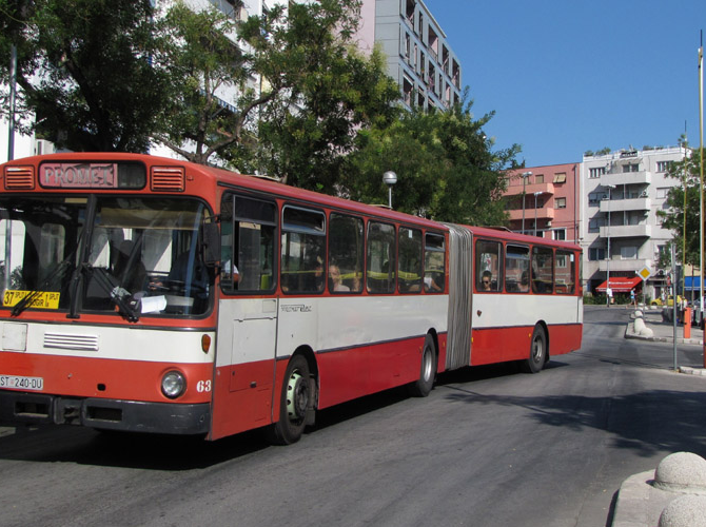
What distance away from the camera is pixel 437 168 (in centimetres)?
2836

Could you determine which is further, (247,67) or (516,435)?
(247,67)

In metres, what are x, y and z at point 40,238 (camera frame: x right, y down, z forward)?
(-2.97, -0.24, 7.60)

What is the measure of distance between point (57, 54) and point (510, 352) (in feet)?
35.6

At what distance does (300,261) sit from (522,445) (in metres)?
3.34

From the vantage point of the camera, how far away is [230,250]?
25.6ft

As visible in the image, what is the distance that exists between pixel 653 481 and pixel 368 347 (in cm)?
502

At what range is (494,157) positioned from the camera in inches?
1519

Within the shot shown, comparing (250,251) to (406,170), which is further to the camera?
(406,170)

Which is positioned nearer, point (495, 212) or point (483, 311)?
point (483, 311)

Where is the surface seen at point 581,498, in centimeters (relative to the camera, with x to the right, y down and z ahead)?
(199, 205, 715)

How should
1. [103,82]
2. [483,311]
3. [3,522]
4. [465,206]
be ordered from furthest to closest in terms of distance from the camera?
[465,206] > [483,311] > [103,82] > [3,522]

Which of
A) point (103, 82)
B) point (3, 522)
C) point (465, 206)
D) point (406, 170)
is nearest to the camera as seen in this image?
point (3, 522)

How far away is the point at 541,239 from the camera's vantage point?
747 inches

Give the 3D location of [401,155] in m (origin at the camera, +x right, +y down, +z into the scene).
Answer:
(1.66, -3.68, 27.44)

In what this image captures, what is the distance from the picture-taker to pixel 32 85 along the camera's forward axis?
14.5 metres

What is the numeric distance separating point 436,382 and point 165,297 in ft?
33.6

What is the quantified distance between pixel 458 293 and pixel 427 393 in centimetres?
245

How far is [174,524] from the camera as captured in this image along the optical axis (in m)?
5.84

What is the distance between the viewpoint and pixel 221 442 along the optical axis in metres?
9.36

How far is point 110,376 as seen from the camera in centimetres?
717

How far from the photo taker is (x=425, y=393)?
14047 mm

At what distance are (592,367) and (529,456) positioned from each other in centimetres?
1256
